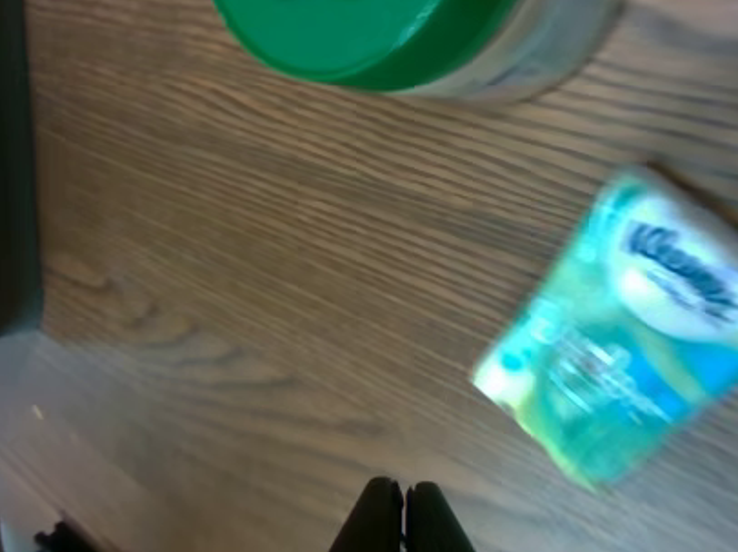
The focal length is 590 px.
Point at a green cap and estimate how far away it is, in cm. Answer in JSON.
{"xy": [368, 29], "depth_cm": 10.4}
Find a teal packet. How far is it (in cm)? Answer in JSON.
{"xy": [662, 311], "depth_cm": 13.9}
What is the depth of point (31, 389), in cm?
39.5
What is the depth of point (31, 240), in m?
0.341
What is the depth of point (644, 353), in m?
0.143
